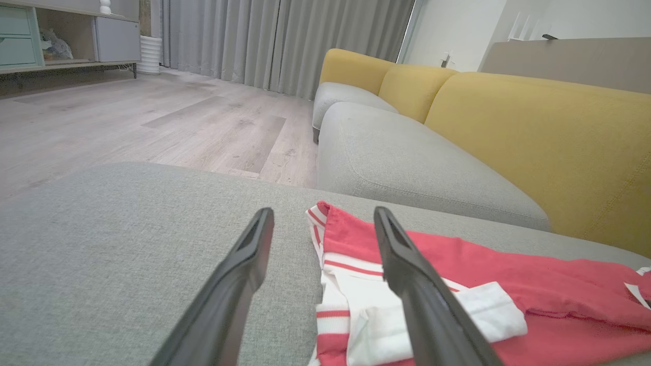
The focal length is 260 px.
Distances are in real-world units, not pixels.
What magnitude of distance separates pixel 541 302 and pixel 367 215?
0.620 feet

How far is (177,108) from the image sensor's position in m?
1.813

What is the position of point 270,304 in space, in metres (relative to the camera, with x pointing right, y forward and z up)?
(-0.039, 0.179, -0.088)

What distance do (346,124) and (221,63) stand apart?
301.4 centimetres

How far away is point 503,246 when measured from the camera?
33.5 centimetres

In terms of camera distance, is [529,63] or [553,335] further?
[529,63]

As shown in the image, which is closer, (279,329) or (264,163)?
(279,329)

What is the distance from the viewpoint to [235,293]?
66 millimetres

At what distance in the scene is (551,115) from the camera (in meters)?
0.759

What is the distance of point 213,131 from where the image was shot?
156.2 centimetres

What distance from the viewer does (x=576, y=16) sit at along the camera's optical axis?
1329mm

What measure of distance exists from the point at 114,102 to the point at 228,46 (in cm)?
199.0

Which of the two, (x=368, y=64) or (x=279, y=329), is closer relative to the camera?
(x=279, y=329)

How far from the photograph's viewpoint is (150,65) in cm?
258.1

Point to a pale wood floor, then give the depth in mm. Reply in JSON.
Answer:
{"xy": [143, 121], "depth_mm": 1441}

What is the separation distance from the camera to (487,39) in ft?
5.328

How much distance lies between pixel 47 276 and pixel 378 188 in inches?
19.89

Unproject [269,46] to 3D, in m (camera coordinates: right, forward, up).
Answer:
(-0.698, 3.237, 1.717)
